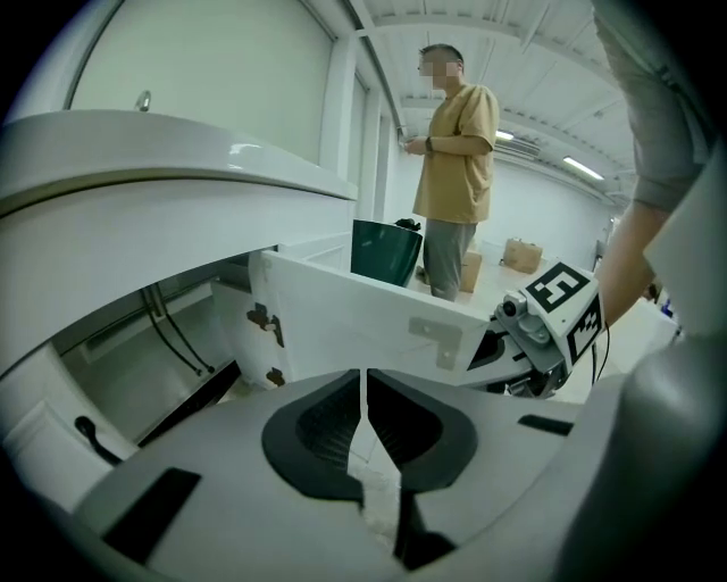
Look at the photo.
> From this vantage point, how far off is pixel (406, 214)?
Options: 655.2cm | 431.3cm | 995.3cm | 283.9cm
431.3cm
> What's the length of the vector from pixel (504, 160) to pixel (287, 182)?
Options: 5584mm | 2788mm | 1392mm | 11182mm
5584mm
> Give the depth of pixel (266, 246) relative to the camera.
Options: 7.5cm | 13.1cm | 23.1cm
23.1cm
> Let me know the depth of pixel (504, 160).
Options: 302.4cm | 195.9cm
302.4cm
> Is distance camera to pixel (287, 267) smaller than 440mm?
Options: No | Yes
Yes
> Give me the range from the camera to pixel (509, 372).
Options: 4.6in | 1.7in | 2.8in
4.6in
